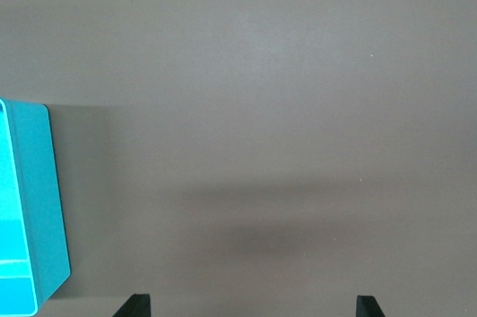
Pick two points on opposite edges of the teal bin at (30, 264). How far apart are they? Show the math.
True size ≈ 31.4 cm
Edges: (28, 103), (28, 315)
Size in pixels = 315 - 103 = 212 px
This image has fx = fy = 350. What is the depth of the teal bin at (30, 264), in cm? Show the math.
Distance from the camera = focal length · true size / size in pixels = 350 · 31.4 / 212 = 51.8 cm
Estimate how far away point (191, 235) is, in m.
0.60
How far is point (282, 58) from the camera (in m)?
0.54
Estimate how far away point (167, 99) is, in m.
0.55
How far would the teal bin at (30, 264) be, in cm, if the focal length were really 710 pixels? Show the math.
Distance from the camera = focal length · true size / size in pixels = 710 · 31.4 / 212 = 105.2 cm
